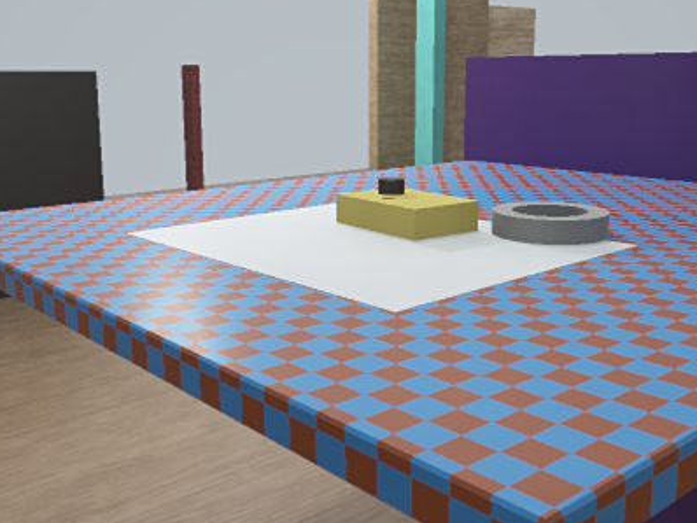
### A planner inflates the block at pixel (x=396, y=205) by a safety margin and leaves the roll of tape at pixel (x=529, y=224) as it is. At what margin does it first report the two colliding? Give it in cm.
1.4 cm

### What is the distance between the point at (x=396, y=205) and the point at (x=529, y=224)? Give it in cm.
13.2 cm

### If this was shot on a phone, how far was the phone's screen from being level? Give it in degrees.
77 deg

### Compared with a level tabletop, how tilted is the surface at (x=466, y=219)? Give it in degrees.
90 deg

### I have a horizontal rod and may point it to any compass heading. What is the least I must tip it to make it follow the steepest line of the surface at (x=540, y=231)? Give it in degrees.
90 deg

